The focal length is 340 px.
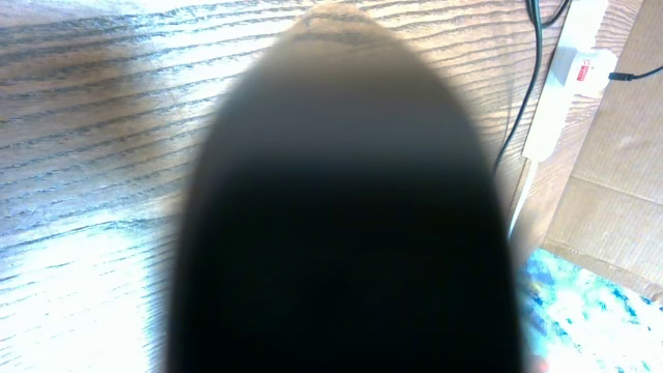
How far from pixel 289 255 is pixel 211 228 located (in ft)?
0.147

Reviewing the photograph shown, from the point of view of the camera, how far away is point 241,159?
175mm

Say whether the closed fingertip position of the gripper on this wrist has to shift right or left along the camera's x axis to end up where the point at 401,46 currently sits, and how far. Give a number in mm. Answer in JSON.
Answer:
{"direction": "right", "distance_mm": 47}

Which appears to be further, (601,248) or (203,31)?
(601,248)

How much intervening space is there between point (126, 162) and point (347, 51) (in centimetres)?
13.1

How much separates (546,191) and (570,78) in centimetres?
31.6

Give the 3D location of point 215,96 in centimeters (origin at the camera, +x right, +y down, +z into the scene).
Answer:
(-5.4, -4.2, 15.6)

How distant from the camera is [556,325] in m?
0.823

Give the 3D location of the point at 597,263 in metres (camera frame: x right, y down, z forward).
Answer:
(0.597, 0.171, 0.750)

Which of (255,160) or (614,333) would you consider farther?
(614,333)

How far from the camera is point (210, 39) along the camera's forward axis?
0.145 m

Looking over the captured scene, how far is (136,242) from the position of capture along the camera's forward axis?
0.512ft

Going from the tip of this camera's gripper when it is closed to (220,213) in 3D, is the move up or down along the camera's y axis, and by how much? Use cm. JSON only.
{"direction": "up", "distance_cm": 2.0}

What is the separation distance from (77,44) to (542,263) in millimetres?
951

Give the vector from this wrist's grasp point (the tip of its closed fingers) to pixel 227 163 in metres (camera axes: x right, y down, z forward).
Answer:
(-0.053, -0.046, 0.077)

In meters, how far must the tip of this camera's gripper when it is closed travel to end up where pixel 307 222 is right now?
0.103

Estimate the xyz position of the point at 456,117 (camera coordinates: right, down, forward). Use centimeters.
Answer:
(11.4, -6.5, 31.0)

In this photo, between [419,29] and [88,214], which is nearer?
[88,214]

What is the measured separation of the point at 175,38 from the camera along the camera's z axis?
13.6 centimetres

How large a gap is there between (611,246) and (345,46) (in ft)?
2.726

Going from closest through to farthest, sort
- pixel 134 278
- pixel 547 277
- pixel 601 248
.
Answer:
pixel 134 278 → pixel 601 248 → pixel 547 277

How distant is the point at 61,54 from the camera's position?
0.115 meters

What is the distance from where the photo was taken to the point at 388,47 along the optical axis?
219 mm

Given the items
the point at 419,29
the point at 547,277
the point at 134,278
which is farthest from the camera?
the point at 547,277

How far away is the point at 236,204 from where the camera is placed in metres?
0.179

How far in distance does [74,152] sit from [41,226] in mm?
32

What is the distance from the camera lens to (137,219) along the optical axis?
15.2cm
